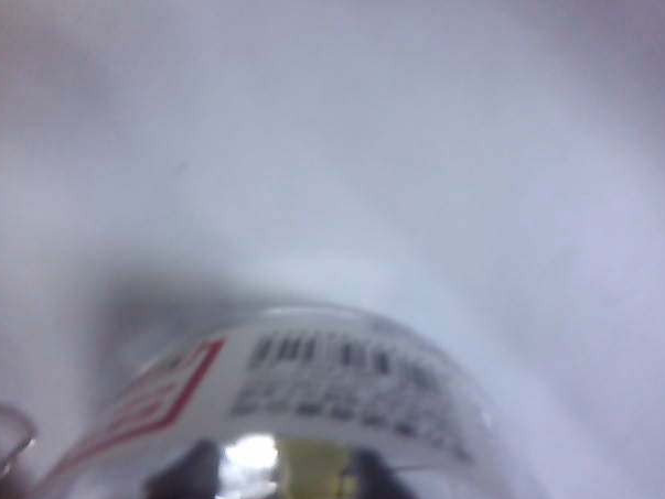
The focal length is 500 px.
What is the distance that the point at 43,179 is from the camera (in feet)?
0.31

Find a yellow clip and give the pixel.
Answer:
(309, 470)

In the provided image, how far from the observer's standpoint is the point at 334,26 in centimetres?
8.5

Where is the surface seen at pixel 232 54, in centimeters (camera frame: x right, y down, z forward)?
(-1.7, -3.4, 8.7)

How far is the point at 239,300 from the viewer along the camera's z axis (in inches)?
3.85

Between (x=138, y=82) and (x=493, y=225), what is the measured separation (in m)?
0.07

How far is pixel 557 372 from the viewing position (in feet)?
0.33

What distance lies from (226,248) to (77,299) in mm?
32

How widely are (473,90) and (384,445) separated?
0.198ft

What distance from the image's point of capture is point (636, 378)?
9.9 cm

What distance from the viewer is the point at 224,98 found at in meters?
0.09

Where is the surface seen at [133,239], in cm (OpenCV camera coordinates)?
(-3.8, -0.2, 9.6)

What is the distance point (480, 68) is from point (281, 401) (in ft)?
0.21

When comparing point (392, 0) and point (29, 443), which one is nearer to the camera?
point (392, 0)

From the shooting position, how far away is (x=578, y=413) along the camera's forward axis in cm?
10.1

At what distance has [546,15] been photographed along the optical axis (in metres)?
0.08
